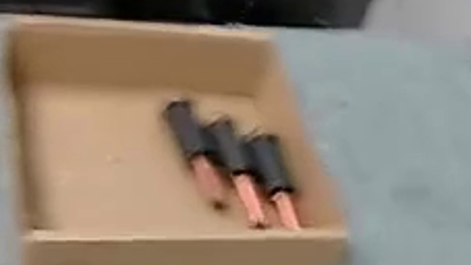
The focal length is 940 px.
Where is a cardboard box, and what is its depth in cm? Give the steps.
Location: (113, 214)
Endpoints: (13, 155), (316, 155)
Size in pixels = 316 - 13 = 303 px
True size ≈ 15.8 cm
Depth = focal length * true size / size in pixels = 940 * 15.8 / 303 = 49.0 cm
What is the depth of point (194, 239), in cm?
41.5
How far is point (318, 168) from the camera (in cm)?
46.9
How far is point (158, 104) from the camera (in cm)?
53.5
